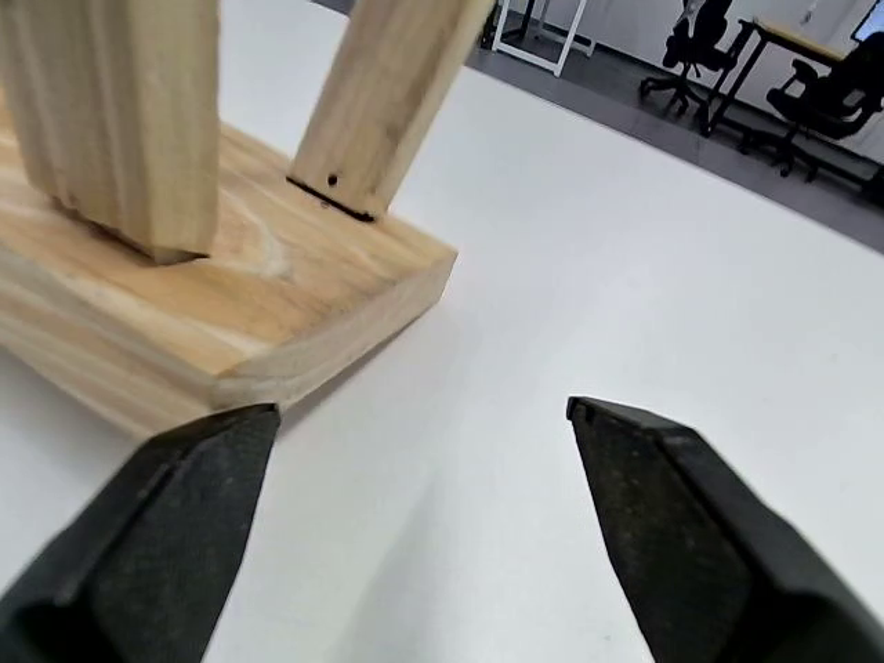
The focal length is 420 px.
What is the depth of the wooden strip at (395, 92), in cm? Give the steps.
True size ~ 4.5 cm
Opposite edges: (335, 61), (436, 113)
Apparent size = sqrt((436 - 335)**2 + (113 - 61)**2) = 114 px
Depth = focal length * true size / apparent size = 420 * 4.5 / 114 = 16.6 cm
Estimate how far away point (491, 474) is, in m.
0.157
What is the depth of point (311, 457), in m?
0.146
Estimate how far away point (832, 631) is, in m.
0.045
